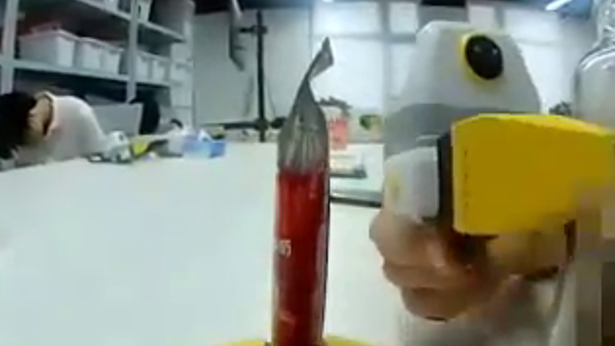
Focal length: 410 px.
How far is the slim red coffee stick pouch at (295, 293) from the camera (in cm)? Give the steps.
Real size ≈ 1.2 cm
Endpoints: (273, 293), (324, 294)
Size in the image = sqrt((324 - 273)^2 + (294 - 293)^2) = 51 px
Depth = focal length * real size / size in the image = 410 * 1.2 / 51 = 9.6 cm
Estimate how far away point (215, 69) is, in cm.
486.3
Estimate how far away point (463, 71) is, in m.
0.171
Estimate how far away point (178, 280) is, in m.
0.302
